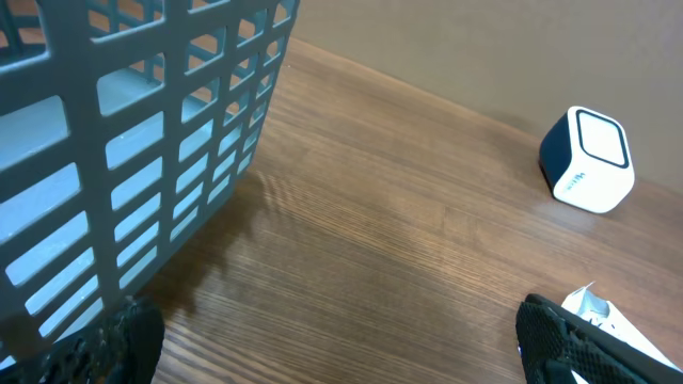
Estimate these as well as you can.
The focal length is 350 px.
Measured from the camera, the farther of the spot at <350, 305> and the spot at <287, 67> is the spot at <287, 67>.
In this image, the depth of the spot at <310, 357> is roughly 8.8 inches.
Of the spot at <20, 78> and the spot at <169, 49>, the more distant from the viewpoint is the spot at <169, 49>.
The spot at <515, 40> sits 20.0 inches from the camera.
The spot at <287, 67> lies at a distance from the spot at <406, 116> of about 7.3 inches.
